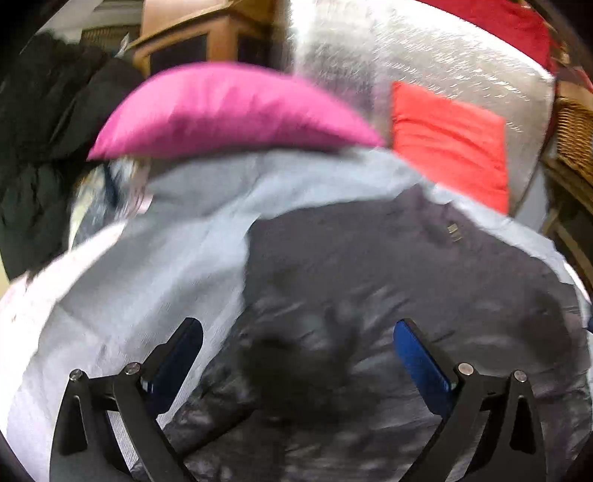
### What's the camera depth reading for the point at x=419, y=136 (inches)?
about 18.7 inches

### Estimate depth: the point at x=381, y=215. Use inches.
about 10.5 inches

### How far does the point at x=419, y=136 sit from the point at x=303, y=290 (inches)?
about 20.7 inches

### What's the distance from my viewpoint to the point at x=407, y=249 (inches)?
about 8.7 inches

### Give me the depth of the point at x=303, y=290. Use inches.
about 6.5 inches

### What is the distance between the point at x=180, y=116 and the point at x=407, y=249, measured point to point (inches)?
about 11.2 inches

